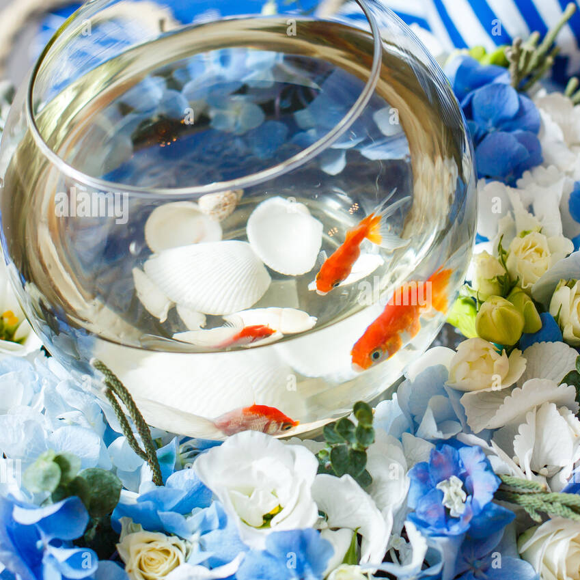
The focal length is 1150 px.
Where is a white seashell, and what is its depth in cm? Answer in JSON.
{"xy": [210, 277], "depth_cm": 56.8}
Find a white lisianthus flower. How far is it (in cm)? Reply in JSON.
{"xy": [261, 484], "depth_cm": 52.1}
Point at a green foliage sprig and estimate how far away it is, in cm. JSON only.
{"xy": [349, 445], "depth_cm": 52.6}
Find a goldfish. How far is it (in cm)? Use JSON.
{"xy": [401, 319], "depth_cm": 54.2}
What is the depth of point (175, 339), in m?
0.543
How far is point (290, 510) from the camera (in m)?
0.511
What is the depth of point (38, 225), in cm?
54.4
